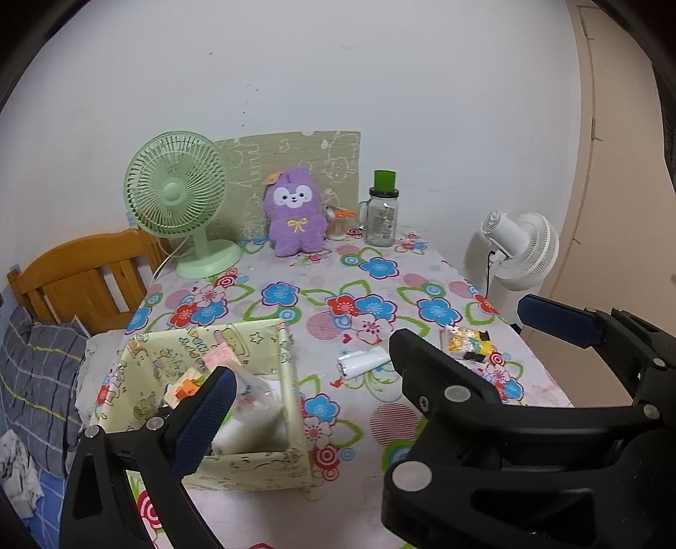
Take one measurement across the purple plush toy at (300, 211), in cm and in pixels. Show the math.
Actual span ~ 12.5 cm
Opposite edges: (269, 218), (321, 207)
Span in pixels = sqrt((321 - 269)**2 + (218 - 207)**2) = 53 px
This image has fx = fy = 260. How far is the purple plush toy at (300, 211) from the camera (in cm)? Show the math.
Depth = focal length * actual span / span in pixels = 260 * 12.5 / 53 = 61.3 cm
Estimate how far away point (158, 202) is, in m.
0.36
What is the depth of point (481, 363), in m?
0.33
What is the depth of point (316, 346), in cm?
36.6
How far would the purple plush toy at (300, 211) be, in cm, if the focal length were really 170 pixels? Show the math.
Depth = focal length * actual span / span in pixels = 170 * 12.5 / 53 = 40.1 cm
